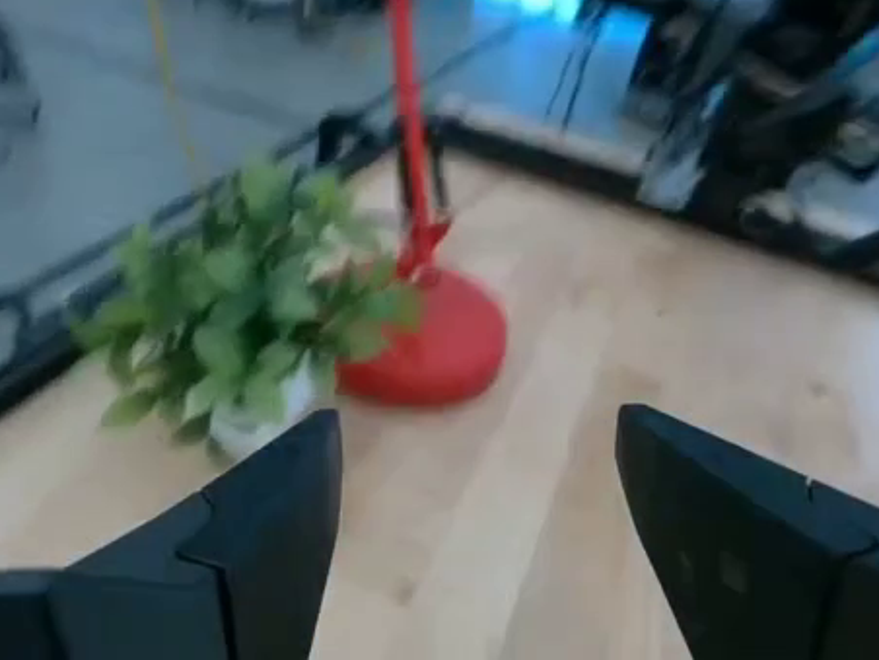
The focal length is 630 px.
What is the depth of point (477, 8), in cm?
494.1
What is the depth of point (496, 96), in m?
3.56
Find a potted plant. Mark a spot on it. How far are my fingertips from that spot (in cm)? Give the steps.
Where the fingertips would meet: at (475, 426), depth: about 11.0 cm
Potted plant: at (263, 298), depth: about 27.9 cm
Forward = object depth - fingertip depth = 27.9 - 11.0 = 16.9 cm
Right of the fingertips: about -7.8 cm
Down from the fingertips: about -2.7 cm
Distance = sqrt(forward^2 + right^2 + down^2) = sqrt(16.9^2 + (-7.8)^2 + (-2.7)^2) = 18.8 cm
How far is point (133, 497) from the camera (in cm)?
33.4
